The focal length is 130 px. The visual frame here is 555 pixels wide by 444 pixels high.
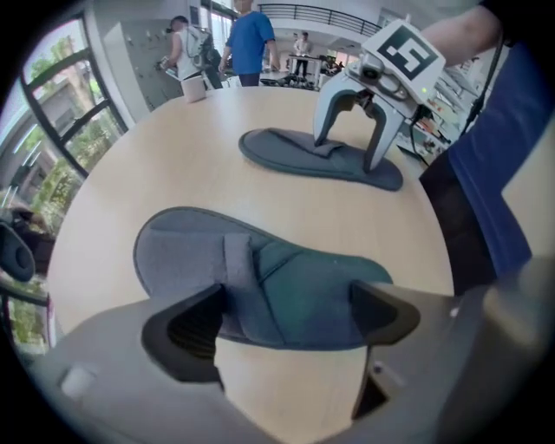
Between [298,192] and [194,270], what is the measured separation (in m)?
0.133

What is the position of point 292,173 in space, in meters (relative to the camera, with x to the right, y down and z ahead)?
(0.015, -0.062, 0.167)

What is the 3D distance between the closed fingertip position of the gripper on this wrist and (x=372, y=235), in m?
0.108

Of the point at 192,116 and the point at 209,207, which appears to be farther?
the point at 192,116

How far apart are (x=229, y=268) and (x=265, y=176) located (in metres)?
0.122

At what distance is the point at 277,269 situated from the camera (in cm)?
9.3

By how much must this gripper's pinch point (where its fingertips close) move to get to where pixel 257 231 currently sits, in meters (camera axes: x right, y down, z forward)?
(-0.028, -0.044, 0.002)

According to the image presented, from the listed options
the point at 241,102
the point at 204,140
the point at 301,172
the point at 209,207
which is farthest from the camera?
the point at 241,102

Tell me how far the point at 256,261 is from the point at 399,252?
16.9 cm

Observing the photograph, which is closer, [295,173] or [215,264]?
[215,264]

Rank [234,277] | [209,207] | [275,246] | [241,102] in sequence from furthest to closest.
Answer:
[241,102], [209,207], [275,246], [234,277]

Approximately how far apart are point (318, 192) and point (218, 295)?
0.146m

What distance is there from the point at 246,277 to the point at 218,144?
8.71 inches

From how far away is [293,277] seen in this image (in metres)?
0.090

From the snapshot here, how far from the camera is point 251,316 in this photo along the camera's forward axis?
2.81 inches

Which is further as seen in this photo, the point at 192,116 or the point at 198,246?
the point at 192,116

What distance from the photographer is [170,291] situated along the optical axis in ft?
0.233

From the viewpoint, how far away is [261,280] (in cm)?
8.7

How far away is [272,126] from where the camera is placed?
0.234 m

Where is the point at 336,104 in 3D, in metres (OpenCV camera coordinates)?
(0.077, -0.160, 0.137)

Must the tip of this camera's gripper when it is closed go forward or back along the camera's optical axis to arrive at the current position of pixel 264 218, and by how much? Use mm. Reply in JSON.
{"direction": "forward", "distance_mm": 26}

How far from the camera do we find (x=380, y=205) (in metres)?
0.158

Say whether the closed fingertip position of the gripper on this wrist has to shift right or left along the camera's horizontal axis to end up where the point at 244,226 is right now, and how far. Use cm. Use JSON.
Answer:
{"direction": "left", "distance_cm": 4.1}

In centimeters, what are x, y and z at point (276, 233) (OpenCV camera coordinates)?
(-0.5, 1.4, 12.9)

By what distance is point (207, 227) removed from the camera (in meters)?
0.104

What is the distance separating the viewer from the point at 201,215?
0.108 meters

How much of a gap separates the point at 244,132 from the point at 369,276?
0.289 meters
